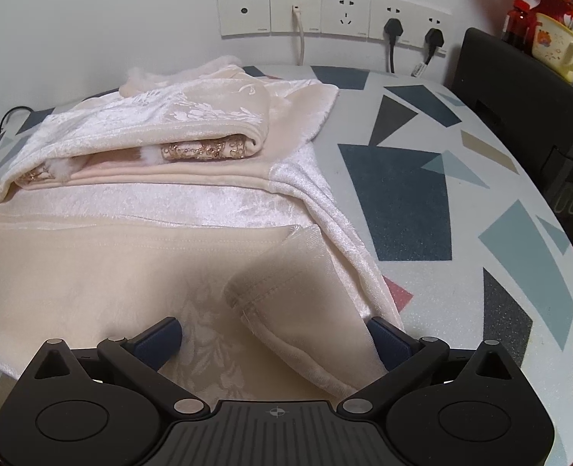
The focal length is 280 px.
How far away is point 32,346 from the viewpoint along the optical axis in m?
0.133

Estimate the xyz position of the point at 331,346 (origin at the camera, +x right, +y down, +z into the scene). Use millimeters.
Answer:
(20, 48, 116)

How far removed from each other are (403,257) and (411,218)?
4.2 cm

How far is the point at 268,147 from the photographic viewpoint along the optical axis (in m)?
0.248

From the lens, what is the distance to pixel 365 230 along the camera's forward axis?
0.674ft

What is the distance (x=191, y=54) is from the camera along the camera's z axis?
43.8cm

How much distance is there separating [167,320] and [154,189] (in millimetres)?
141

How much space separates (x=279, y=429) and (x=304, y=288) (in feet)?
0.260

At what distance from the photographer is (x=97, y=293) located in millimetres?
165

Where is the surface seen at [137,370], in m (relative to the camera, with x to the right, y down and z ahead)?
(-0.042, 0.038, 0.066)

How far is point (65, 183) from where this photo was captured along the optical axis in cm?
23.9

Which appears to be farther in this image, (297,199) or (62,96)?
(62,96)

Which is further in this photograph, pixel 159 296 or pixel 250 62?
pixel 250 62

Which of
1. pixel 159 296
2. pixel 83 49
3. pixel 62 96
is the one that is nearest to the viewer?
pixel 159 296

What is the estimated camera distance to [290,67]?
446 mm

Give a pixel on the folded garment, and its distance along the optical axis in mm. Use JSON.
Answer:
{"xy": [153, 113], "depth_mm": 252}

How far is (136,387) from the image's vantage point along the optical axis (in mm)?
60

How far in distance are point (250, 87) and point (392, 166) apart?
0.563 feet
